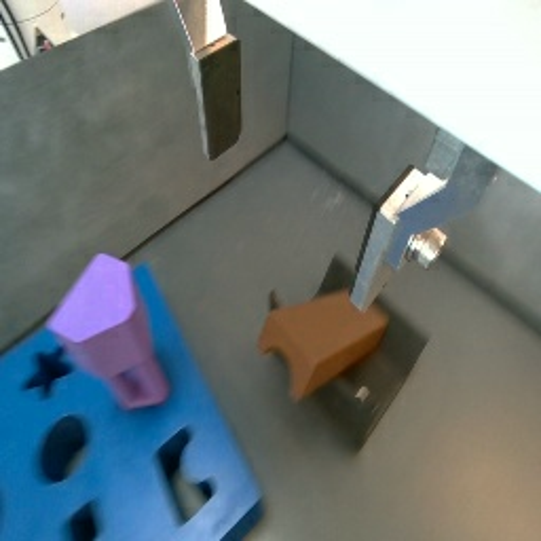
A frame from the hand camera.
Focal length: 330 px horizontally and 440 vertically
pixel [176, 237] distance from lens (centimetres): 46.3
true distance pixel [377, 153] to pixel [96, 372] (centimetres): 40.8
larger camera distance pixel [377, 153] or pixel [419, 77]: pixel [377, 153]
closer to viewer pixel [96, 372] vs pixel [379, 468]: pixel [96, 372]
